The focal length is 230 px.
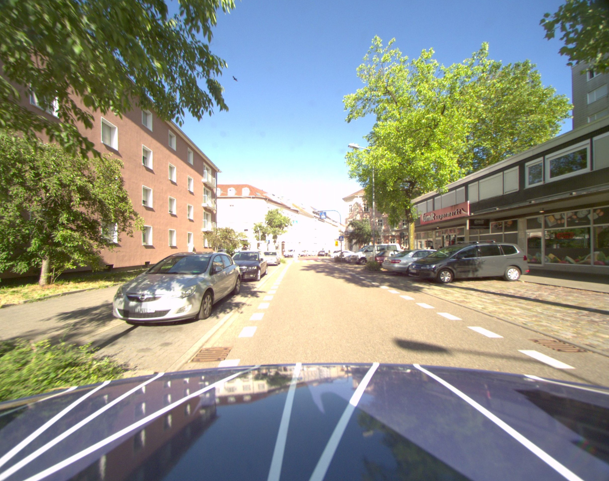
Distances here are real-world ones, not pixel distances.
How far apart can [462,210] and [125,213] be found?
20.3 m

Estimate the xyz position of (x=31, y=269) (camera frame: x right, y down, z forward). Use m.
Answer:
(-9.52, 1.01, 7.70)

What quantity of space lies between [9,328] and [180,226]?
17.3 m

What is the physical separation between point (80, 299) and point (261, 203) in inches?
1583

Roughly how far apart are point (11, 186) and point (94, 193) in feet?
8.07

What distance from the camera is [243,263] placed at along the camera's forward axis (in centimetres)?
1087

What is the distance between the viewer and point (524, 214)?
46.1 feet

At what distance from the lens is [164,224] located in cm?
1823

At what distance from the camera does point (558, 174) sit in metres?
14.6

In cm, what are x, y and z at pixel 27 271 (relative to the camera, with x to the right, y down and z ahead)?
(-948, 107, 756)

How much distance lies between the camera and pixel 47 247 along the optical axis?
7.62 metres

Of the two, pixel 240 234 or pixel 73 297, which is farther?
pixel 240 234

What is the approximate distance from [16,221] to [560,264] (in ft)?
75.3

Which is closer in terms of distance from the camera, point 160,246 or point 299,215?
point 160,246

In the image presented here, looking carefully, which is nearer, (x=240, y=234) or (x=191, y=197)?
(x=191, y=197)

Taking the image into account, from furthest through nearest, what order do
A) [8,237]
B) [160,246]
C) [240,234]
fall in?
1. [240,234]
2. [160,246]
3. [8,237]

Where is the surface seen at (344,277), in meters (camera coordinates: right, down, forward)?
(2.28, 2.12, 12.98)

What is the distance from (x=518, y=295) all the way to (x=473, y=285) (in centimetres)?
188

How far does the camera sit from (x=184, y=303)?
4.53 m

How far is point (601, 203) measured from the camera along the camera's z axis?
10.8 m

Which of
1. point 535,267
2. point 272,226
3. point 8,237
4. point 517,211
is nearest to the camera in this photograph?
point 8,237

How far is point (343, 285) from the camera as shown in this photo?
33.6ft

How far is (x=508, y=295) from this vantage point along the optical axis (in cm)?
797
